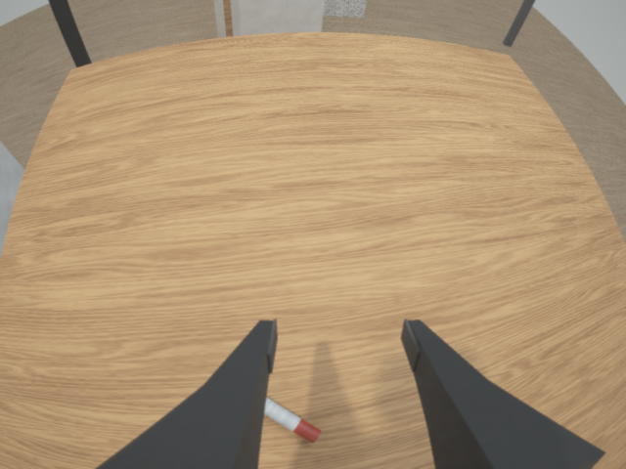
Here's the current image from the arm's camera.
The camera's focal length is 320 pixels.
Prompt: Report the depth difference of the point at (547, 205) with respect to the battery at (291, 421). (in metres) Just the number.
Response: 0.110

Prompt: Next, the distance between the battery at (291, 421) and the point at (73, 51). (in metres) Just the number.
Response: 1.865

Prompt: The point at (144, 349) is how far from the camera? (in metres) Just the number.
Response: 0.197

